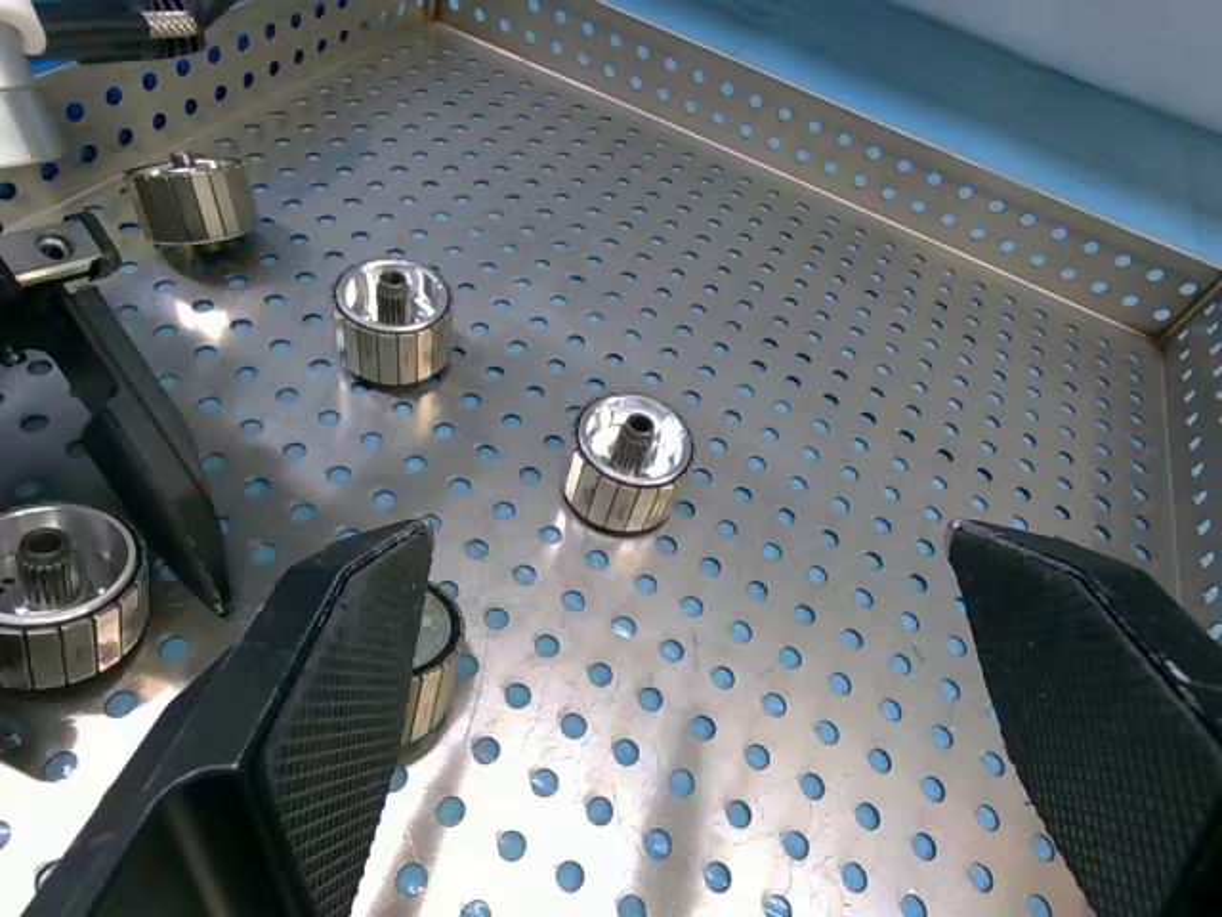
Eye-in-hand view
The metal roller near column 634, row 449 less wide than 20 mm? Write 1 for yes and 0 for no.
0
